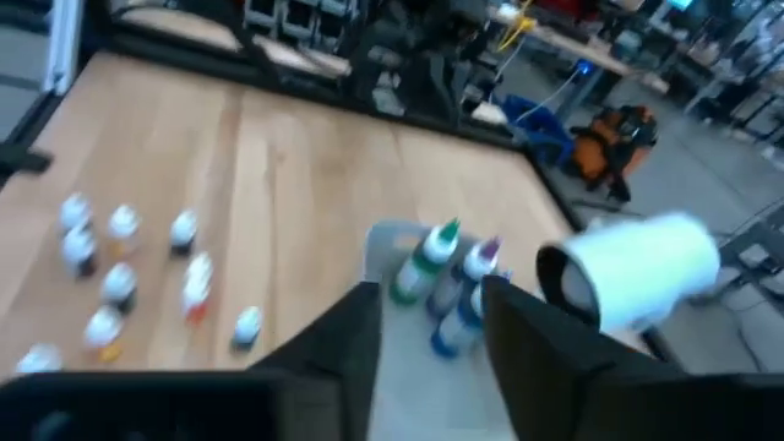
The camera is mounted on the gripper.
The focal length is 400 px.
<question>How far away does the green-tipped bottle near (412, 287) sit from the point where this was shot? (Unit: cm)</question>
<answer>39.7 cm</answer>
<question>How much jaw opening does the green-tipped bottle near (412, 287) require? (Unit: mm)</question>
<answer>30 mm</answer>
